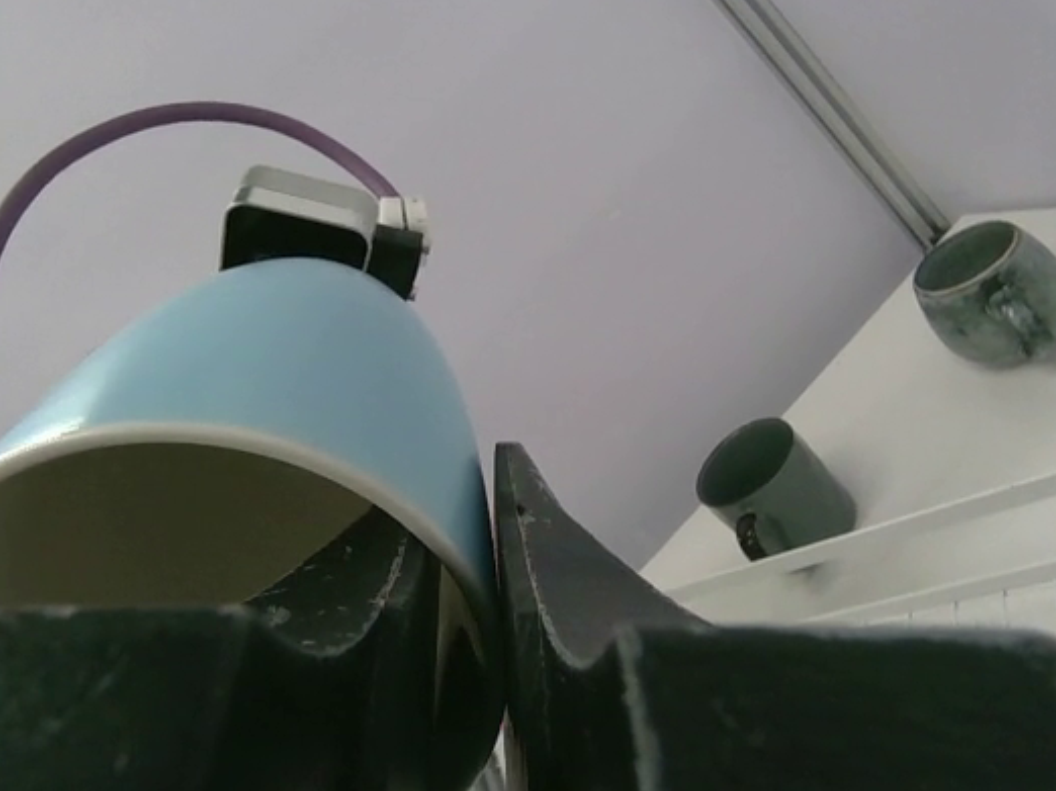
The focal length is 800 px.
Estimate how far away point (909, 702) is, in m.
0.032
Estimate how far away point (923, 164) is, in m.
0.797
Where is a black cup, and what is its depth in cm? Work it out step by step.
Position in the image: (763, 482)
Edge pixels: (735, 529), (818, 458)
Size in pixels = sqrt((818 - 735)^2 + (529 - 458)^2) = 109 px
Actual size ≈ 8.2 cm
Depth = focal length * actual size / size in pixels = 800 * 8.2 / 109 = 60.2 cm
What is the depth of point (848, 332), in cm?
86.1
